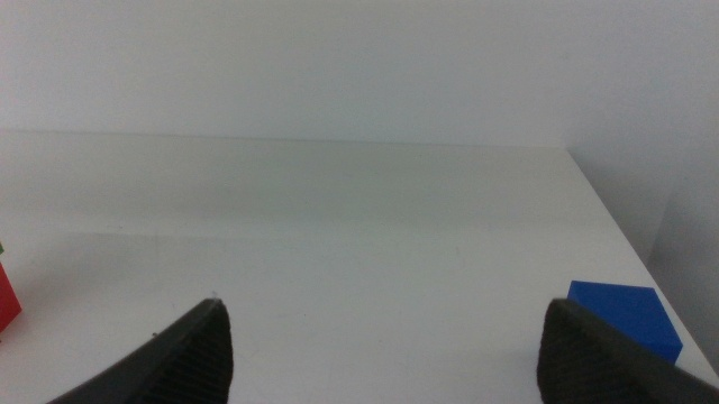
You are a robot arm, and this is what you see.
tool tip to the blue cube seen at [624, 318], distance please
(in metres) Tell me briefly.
About 0.215 m from the blue cube seen at [624, 318].

